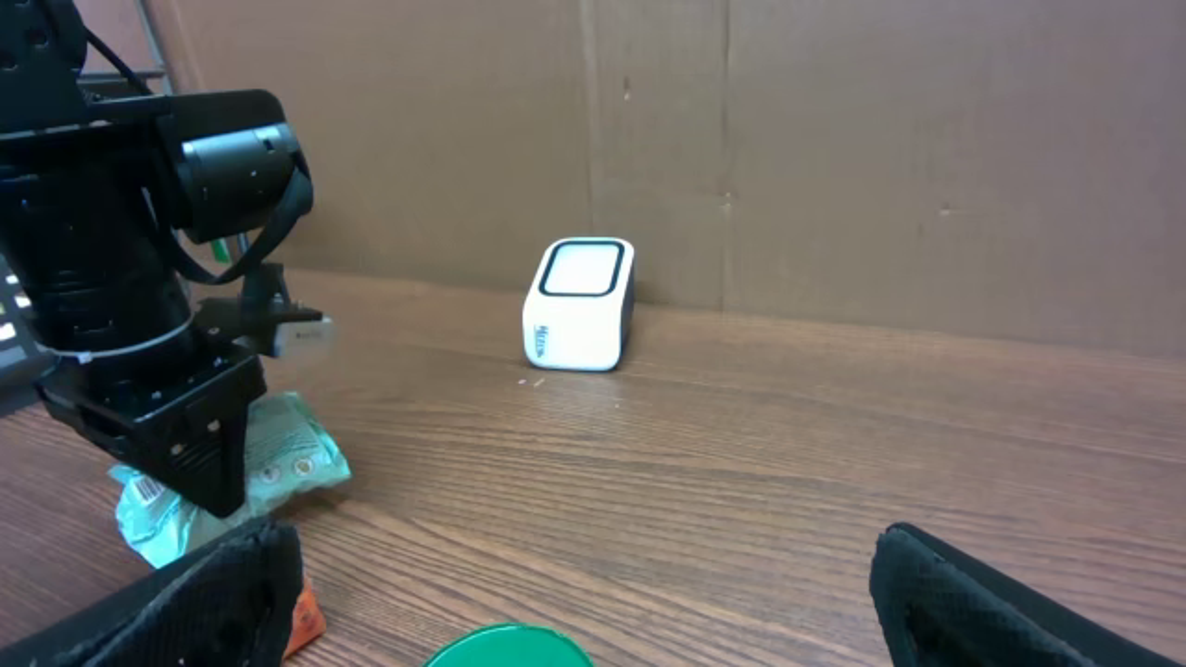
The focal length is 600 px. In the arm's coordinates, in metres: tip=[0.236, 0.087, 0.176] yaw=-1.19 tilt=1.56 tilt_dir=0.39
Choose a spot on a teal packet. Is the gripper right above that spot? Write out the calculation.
Teal packet: pixel (293, 462)
Going straight down, the gripper lands: below the image
Offset right in the image ≈ -0.187 m
Offset up in the image ≈ 0.216 m
Image right, in the arm's axes = (cos(yaw), sin(yaw)) = (cos(-1.19), sin(-1.19)) = (0.372, -0.928)
Image up, in the arm's axes = (-sin(yaw), cos(yaw)) = (0.928, 0.372)
Move = offset right × image right + offset up × image up = -0.187 × (0.372, -0.928) + 0.216 × (0.928, 0.372) = (0.131, 0.254) m
New position = tip + move = (0.236, 0.087) + (0.131, 0.254) = (0.367, 0.341) m
Length of the move = √(0.131² + 0.254²) = 0.286 m
Lined up (within 0.02 m)? 0.286 ≥ 0.02, so no
